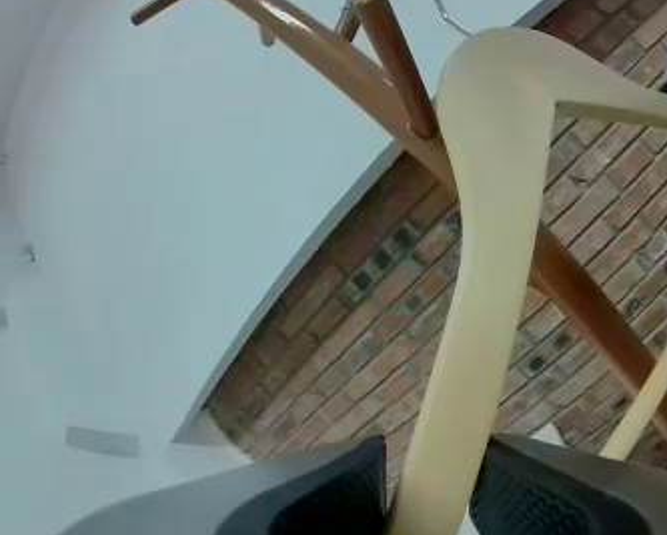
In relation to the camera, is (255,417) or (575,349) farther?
(255,417)

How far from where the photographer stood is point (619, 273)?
0.438 metres

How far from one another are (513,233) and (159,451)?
3.465 feet

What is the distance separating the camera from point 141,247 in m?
0.736

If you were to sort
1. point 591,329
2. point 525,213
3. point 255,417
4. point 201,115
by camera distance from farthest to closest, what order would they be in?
point 255,417, point 201,115, point 591,329, point 525,213

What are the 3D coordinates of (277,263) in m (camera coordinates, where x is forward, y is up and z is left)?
(0.590, 0.008, 0.106)

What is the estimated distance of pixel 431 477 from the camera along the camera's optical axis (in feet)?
0.240

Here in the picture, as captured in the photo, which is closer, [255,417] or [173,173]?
[173,173]

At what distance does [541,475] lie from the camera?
50 mm

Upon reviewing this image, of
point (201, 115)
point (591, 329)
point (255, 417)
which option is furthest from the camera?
point (255, 417)

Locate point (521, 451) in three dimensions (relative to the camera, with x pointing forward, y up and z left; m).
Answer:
(0.061, -0.049, -0.048)

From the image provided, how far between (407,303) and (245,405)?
58.9cm

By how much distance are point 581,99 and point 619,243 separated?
1.871 feet

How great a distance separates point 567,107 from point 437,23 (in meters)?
0.484

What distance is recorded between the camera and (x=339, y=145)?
51.4 cm

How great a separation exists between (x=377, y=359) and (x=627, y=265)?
1.954ft

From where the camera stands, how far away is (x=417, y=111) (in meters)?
0.173

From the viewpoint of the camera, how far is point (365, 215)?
649 mm

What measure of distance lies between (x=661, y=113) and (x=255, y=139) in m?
0.601

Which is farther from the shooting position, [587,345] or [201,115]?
[201,115]

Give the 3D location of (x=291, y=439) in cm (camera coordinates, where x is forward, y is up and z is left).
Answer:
(81.7, -49.2, 14.1)

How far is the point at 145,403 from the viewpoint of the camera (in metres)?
0.841

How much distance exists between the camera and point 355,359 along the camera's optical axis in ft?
2.296
